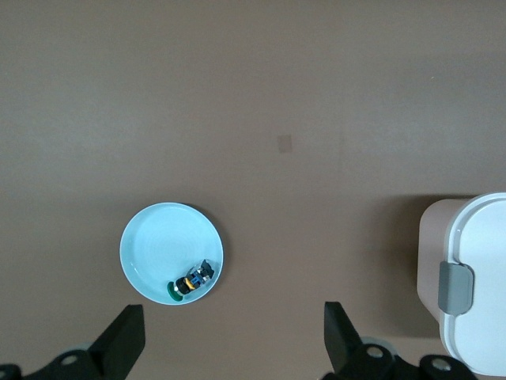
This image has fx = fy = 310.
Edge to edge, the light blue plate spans 181 mm.
